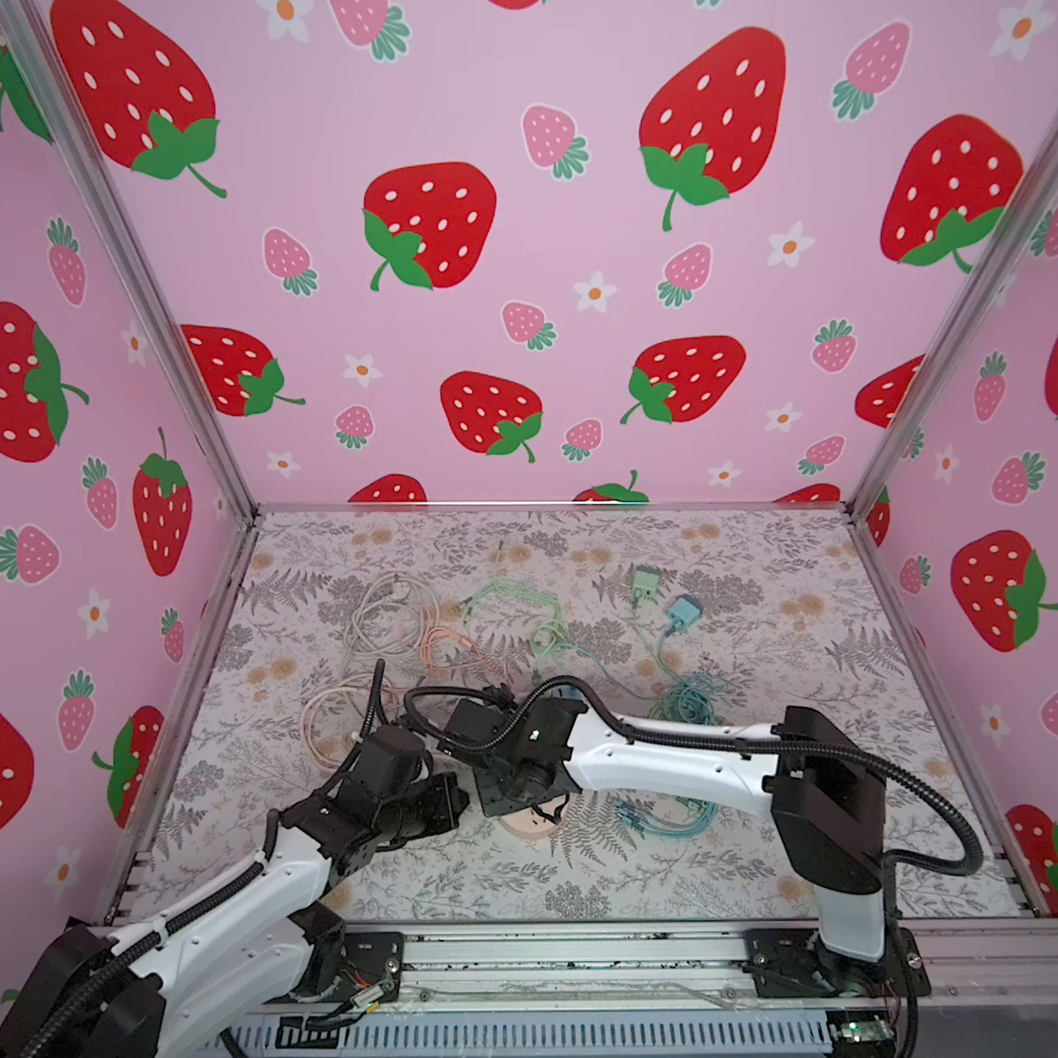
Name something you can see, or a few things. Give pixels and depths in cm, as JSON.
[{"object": "pink charging cable", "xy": [426, 648], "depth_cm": 101.8}, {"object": "white power strip cord", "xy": [392, 613], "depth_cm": 109.2}]
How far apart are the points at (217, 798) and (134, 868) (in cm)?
12.6
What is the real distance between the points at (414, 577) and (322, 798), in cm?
52.2
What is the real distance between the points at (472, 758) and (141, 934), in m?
0.311
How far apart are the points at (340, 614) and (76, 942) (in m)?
0.666
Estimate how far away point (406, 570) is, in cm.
114.3
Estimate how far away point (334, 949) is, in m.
0.667
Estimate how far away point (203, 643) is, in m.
1.105
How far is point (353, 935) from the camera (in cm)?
77.5
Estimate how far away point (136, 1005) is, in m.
0.417
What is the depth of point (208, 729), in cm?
95.2
